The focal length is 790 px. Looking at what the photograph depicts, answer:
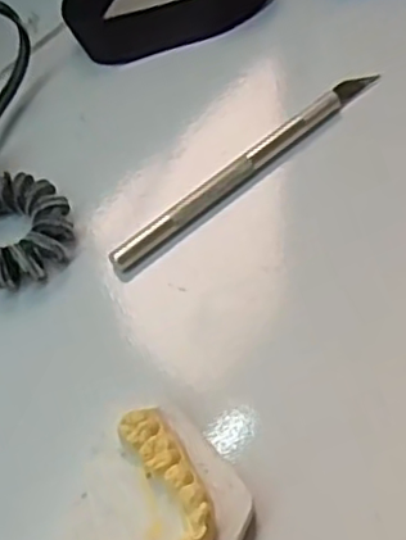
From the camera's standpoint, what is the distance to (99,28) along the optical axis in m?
0.358

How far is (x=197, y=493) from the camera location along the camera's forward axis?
8.99 inches

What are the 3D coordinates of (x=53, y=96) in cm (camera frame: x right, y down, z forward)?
(-6.4, -7.4, 35.0)

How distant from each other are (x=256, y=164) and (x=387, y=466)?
293 mm

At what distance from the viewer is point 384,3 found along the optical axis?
38.1cm

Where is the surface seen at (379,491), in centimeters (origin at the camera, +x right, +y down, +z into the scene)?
(12.0, 15.1, 52.1)

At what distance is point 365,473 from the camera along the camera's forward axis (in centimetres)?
52.5

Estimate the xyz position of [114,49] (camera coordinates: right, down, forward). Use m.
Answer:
(-0.039, -0.098, 0.360)

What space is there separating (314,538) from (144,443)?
0.323 meters

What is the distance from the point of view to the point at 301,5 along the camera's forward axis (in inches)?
14.92

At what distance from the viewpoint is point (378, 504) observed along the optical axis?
1.704ft

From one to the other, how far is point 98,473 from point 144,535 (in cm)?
2.5

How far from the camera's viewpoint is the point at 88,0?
14.05 inches

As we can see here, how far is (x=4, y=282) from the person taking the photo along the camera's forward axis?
0.290m

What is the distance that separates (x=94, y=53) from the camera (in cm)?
35.5
